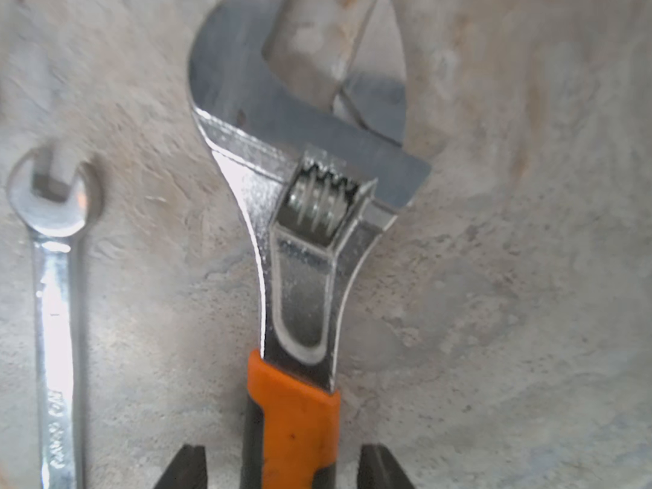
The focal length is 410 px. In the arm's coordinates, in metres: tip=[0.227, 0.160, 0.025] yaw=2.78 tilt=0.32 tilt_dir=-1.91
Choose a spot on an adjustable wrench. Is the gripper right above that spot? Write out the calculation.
Adjustable wrench: at (302, 199)
Spot straight below the gripper: (289, 454)
Gap right in the picture ≈ 0.003 m
Gap up in the picture ≈ 0.055 m
Picture right, in the arm's axes = (cos(yaw), sin(yaw)) = (cos(2.78), sin(2.78)) = (-0.935, 0.354)
Picture up, in the arm's axes = (-sin(yaw), cos(yaw)) = (-0.354, -0.935)
Move = gap right × picture right + gap up × picture up = 0.003 × (-0.935, 0.354) + 0.055 × (-0.354, -0.935) = (-0.022, -0.050) m
New position = tip + move = (0.227, 0.160) + (-0.022, -0.050) = (0.205, 0.110) m
Distance to move = √((-0.022)² + (-0.050)²) = 0.055 m
Lined up (within 0.02 m)? 0.055 ≥ 0.02, so no
